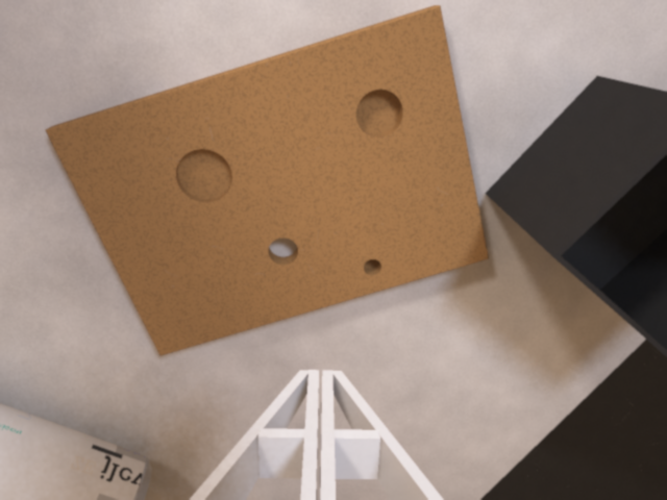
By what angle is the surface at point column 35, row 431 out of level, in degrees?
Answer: 83°
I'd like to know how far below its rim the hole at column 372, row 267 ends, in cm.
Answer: 0.7 cm
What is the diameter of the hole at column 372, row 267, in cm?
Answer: 0.8 cm
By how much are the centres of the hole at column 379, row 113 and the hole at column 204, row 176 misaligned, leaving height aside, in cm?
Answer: 7.2 cm
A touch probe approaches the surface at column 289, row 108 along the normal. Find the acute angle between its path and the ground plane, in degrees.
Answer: 90°
